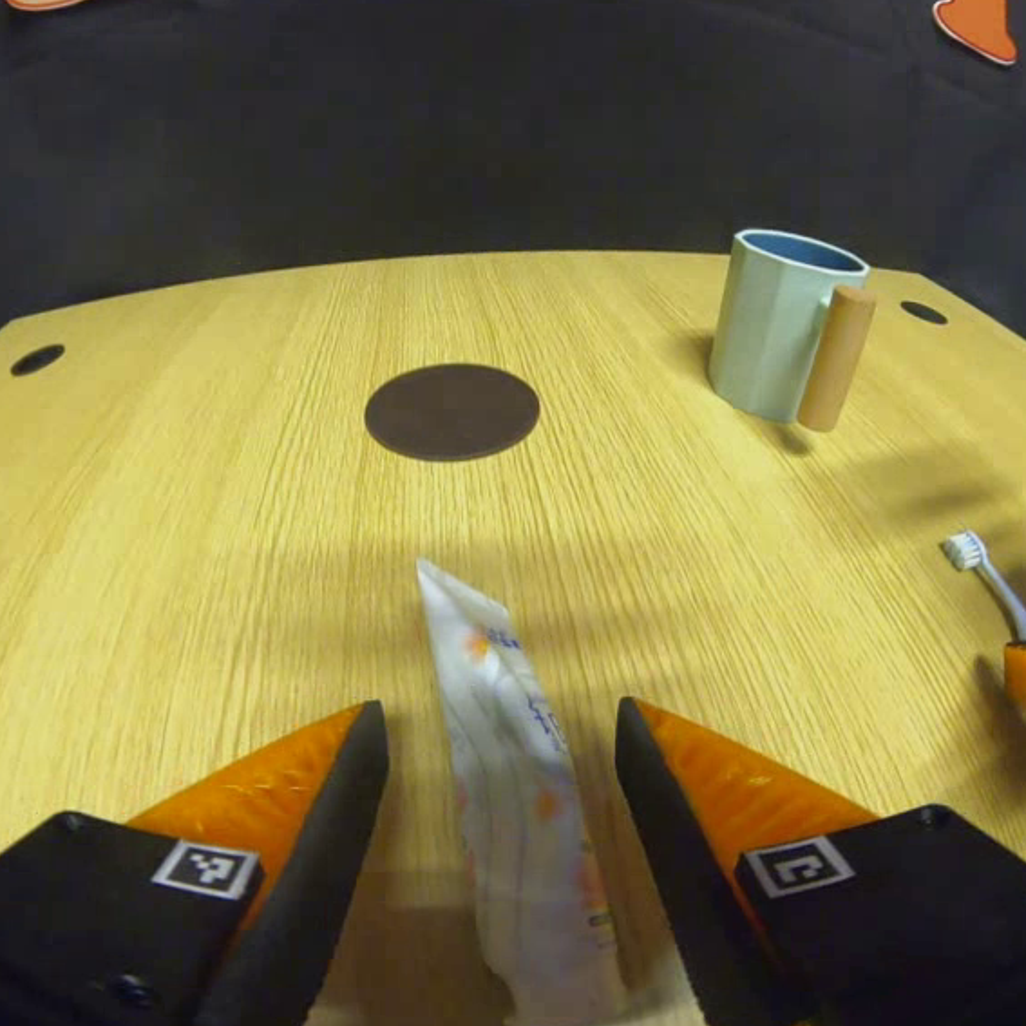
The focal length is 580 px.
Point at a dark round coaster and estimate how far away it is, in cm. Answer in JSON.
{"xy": [449, 409], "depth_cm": 32.1}
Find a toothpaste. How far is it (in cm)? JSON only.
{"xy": [518, 817], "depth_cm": 13.8}
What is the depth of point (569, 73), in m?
0.39
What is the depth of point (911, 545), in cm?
23.5
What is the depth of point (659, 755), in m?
0.12
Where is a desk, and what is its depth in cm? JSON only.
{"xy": [104, 523], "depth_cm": 24.5}
